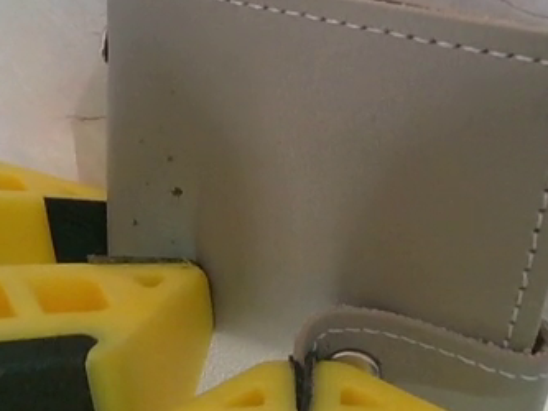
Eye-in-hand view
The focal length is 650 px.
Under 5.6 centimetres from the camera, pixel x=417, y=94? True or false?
false
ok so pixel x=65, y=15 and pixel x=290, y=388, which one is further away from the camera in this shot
pixel x=65, y=15
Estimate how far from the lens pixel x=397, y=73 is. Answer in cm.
8.3
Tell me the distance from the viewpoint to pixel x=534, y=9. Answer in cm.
8.6
